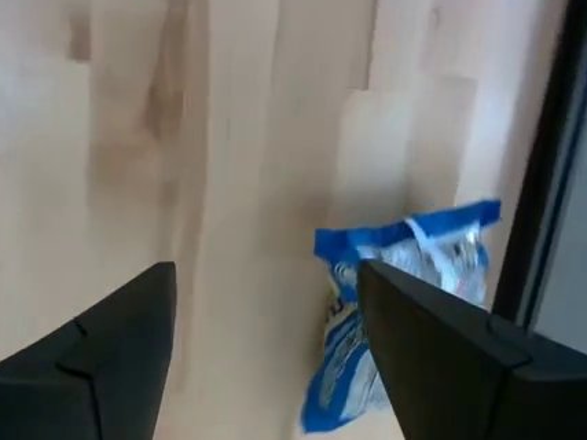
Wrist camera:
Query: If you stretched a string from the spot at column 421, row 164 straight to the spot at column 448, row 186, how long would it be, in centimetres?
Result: About 2.7 centimetres, straight-line.
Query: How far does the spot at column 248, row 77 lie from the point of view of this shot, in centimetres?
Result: The camera is 22.3 centimetres from the spot at column 248, row 77.
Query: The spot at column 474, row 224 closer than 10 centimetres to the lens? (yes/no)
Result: no
